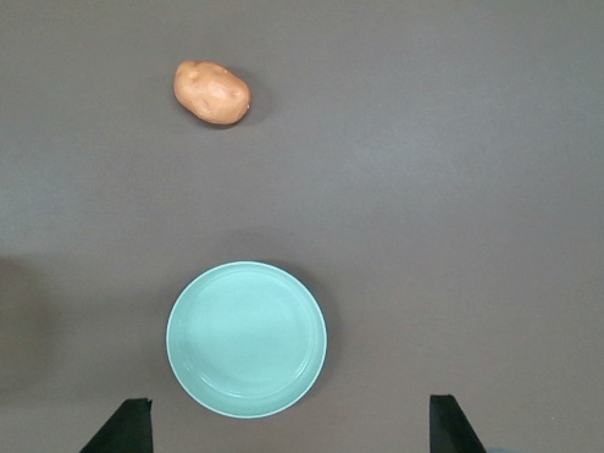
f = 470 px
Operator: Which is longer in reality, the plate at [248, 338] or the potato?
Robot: plate
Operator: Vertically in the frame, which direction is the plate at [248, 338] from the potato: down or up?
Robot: down
